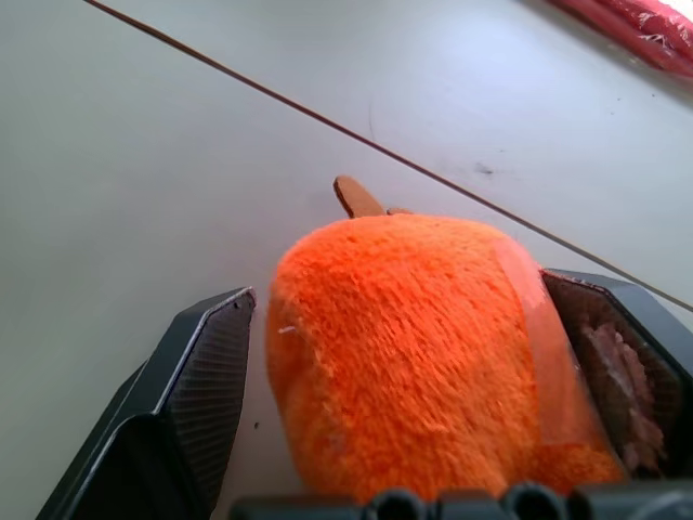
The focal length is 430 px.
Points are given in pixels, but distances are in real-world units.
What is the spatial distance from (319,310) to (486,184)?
0.108 meters

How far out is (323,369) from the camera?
0.070 metres

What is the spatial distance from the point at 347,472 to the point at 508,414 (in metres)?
0.026

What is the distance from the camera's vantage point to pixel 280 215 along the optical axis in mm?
125

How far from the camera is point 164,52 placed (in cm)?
14.5

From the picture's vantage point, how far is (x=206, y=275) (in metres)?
0.110

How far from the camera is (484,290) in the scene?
7.6cm

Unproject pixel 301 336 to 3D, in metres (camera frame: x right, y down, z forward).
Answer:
(-0.007, 0.013, 0.073)

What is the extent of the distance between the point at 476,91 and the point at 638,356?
15.2 centimetres

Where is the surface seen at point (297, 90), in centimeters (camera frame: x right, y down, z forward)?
(-1.6, -6.0, 15.1)

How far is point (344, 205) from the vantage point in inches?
4.80

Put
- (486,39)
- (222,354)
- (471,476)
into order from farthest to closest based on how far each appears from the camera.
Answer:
1. (486,39)
2. (222,354)
3. (471,476)

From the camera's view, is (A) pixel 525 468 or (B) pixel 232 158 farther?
(B) pixel 232 158

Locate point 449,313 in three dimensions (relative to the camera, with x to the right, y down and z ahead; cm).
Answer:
(1.8, 0.9, 7.2)

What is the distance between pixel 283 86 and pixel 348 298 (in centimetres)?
10.4

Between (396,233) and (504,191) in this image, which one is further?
(504,191)

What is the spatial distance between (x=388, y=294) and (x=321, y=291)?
12 mm

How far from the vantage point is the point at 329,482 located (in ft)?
0.213

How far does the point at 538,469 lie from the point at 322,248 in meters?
0.051

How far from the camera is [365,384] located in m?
0.067

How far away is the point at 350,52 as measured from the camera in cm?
17.3

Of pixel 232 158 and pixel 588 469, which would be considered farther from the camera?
pixel 232 158

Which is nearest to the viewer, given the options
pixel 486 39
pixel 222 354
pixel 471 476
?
pixel 471 476
